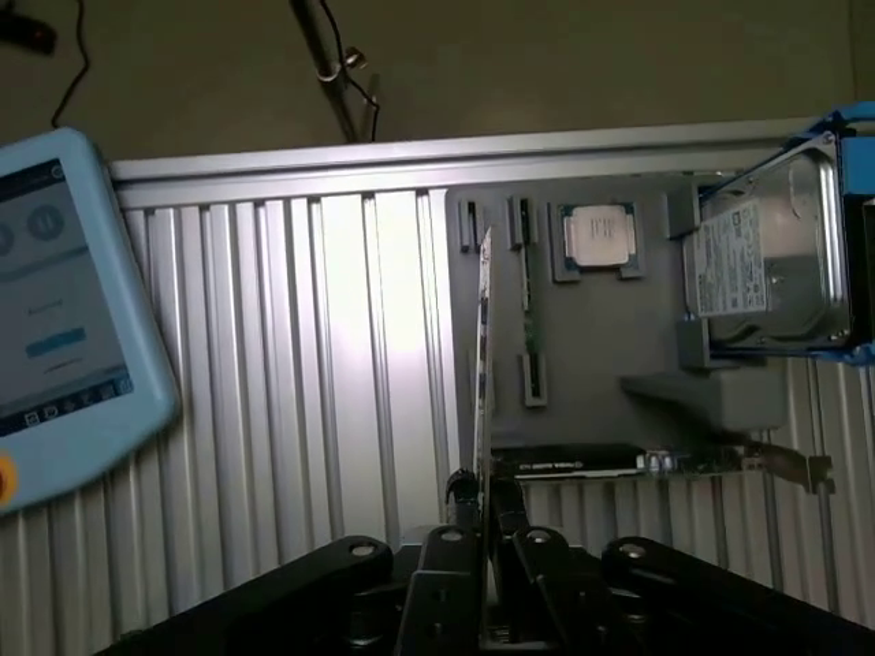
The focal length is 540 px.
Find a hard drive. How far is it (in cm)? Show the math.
Position in the image: (763, 256)
Edge pixels: (757, 168), (772, 350)
Size in pixels = √((772 − 757)² + (350 − 168)²) = 183 px
True size ≈ 9.8 cm
Depth = focal length × true size / size in pixels = 540 × 9.8 / 183 = 28.9 cm
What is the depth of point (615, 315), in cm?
37.9
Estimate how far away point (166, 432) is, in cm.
38.3
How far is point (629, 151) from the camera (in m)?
0.397
